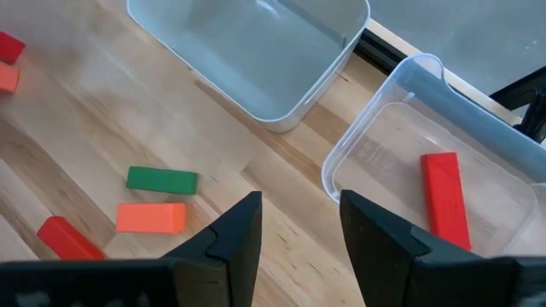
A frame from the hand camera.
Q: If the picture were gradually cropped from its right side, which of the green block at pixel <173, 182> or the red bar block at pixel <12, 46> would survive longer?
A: The red bar block.
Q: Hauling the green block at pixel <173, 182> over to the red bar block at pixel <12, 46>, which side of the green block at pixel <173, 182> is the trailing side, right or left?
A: Right.
